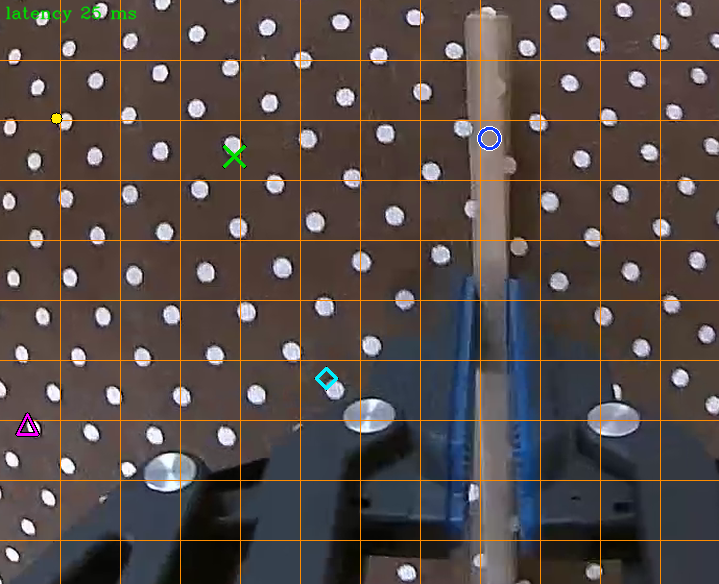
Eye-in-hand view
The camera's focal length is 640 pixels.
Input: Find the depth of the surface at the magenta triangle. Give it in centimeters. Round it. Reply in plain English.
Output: The depth at the surface at the magenta triangle is 16 cm.
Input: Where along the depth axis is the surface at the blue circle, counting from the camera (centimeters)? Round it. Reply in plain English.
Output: The z-distance from the camera to the surface at the blue circle is 14 cm.
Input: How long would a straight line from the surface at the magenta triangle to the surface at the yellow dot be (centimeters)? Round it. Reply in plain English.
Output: As the crow flies, the surface at the magenta triangle to the surface at the yellow dot is 8 cm.
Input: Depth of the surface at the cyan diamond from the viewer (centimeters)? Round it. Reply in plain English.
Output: The photo places the surface at the cyan diamond at a depth of 16 cm.
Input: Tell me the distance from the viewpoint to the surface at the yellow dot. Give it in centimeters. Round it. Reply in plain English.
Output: The photo places the surface at the yellow dot at a depth of 16 cm.
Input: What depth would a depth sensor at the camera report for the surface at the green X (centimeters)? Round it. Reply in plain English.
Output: The depth of the surface at the green X is 16 cm.
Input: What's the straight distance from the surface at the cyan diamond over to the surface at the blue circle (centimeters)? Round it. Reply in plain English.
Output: The straight-line distance between the surface at the cyan diamond and the surface at the blue circle is 7 cm.
